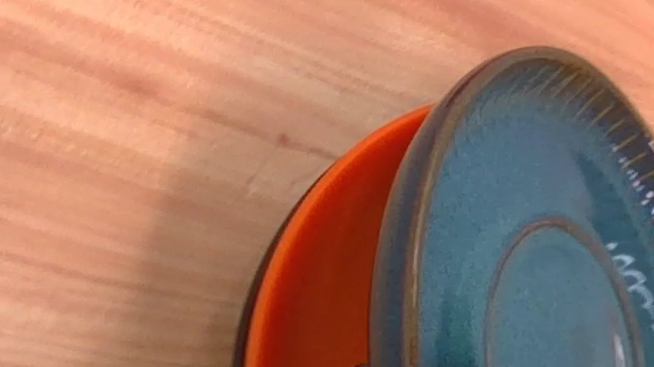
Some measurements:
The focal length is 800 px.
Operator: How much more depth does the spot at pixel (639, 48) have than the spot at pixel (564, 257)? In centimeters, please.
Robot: 8.4 cm
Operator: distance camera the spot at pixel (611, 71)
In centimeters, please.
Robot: 25.9 cm
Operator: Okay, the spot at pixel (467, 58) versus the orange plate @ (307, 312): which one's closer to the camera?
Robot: The orange plate @ (307, 312)
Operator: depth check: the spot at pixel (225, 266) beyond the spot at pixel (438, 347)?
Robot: Yep
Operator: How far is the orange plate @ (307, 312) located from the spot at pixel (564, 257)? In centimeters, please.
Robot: 6.1 cm
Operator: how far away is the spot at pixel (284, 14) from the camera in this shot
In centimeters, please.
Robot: 22.9 cm
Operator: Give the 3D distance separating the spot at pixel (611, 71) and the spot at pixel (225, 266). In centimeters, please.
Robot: 14.3 cm
